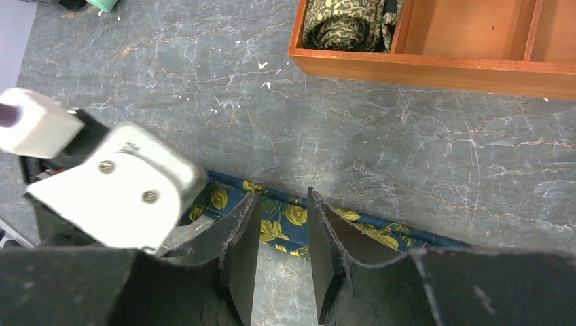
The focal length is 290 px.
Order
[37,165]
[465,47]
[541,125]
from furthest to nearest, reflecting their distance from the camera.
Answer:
1. [465,47]
2. [541,125]
3. [37,165]

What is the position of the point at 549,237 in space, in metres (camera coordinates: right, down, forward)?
(0.193, 0.054, 0.214)

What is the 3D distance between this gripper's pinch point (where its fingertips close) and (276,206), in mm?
141

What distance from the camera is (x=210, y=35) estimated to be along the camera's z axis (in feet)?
1.174

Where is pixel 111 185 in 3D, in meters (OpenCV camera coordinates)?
(-0.067, 0.008, 0.111)

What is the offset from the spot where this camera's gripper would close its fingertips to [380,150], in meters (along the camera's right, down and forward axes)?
(0.087, -0.029, 0.117)

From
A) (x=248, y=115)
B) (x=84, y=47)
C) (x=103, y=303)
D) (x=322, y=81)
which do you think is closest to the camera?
(x=103, y=303)

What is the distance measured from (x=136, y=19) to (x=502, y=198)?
0.486m

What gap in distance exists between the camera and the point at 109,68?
1.411 feet

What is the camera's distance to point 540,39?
222mm

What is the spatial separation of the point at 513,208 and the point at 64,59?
0.631 m

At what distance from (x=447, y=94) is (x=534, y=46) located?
2.59 inches

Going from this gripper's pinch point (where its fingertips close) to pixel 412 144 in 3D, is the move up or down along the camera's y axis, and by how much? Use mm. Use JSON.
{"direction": "up", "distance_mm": 34}

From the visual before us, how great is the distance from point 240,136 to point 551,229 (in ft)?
0.927

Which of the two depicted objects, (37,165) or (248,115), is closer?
(37,165)

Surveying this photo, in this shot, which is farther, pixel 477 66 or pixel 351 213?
pixel 351 213

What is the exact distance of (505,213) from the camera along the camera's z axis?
225 millimetres

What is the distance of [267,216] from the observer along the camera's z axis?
11.47 inches

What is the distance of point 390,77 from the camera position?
255 mm

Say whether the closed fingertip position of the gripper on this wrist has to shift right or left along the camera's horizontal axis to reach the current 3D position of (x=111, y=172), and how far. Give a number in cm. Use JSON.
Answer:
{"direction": "left", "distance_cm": 6.5}

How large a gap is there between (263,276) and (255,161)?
0.393 ft

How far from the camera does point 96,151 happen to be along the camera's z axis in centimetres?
11.3

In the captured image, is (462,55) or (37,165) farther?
(462,55)

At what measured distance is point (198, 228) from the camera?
34.0 centimetres

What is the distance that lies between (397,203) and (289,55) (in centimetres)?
16.0

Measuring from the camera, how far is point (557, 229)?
212 millimetres

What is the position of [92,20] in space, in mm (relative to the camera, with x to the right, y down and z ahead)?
(-304, -226, 456)
